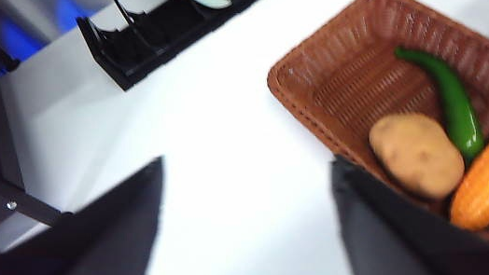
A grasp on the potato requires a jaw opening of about 2.6 inches.
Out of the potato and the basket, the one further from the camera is the basket.
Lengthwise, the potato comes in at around 3.7 inches.
